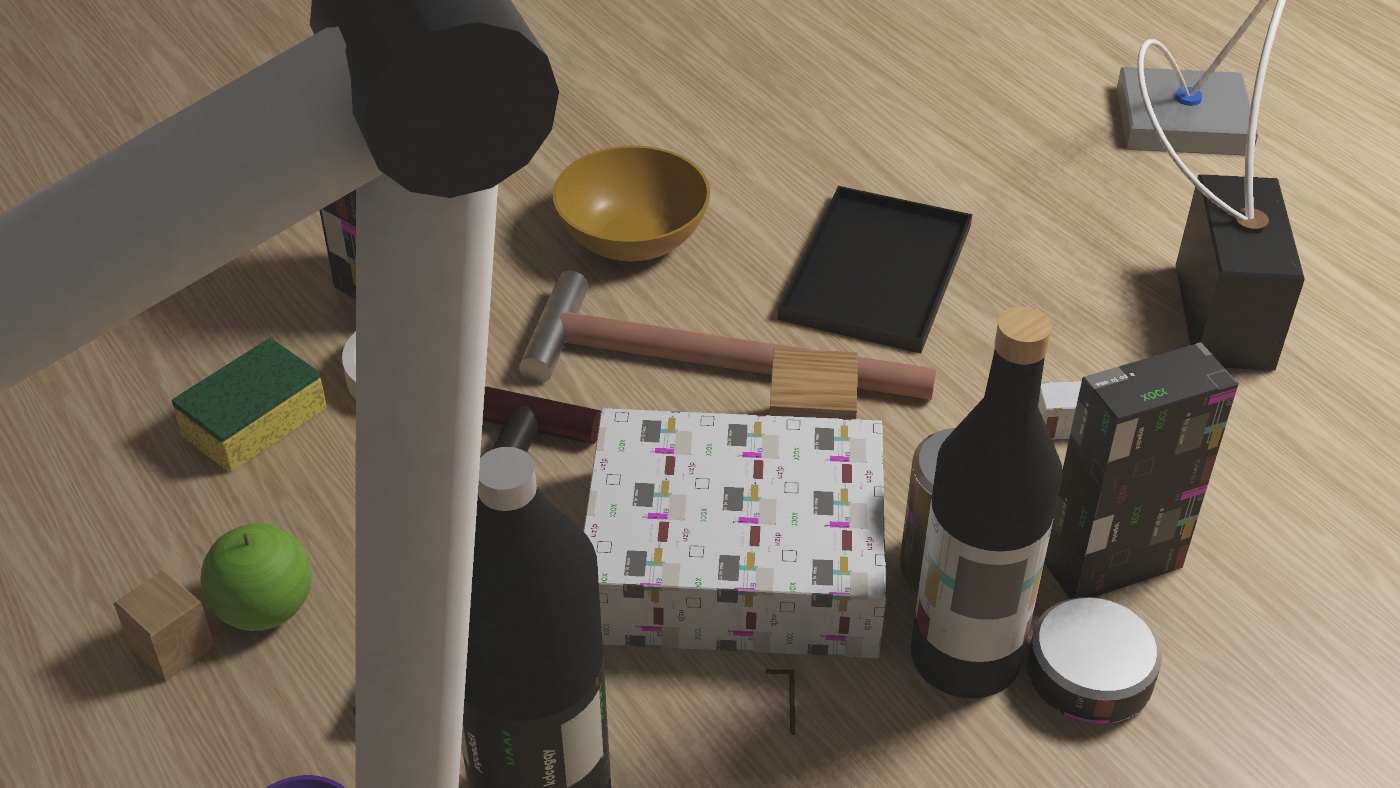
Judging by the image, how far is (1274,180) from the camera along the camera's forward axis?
1394 mm

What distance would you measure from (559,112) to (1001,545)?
0.766 m

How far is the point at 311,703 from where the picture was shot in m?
1.142

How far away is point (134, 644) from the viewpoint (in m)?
1.160

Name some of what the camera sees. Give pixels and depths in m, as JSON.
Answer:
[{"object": "bottle", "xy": [989, 523], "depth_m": 1.026}, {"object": "can", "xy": [1094, 660], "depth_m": 1.125}]

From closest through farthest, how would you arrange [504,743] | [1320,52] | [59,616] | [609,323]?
[504,743] < [59,616] < [609,323] < [1320,52]

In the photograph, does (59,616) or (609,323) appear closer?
(59,616)

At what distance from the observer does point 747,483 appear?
47.09 inches

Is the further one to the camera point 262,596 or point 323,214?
point 323,214

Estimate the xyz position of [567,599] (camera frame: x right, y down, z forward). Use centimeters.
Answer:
(-7.0, 10.8, 89.9)

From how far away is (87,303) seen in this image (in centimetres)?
50.6

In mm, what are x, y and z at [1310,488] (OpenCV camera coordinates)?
(458, 71, 1284)

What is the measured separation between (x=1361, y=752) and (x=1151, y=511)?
20.3 cm

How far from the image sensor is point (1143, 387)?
1.097m

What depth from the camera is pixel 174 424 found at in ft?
4.366

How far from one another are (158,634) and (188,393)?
238 mm

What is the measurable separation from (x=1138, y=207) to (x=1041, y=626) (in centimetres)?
52.8

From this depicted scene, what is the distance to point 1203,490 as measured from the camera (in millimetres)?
1169
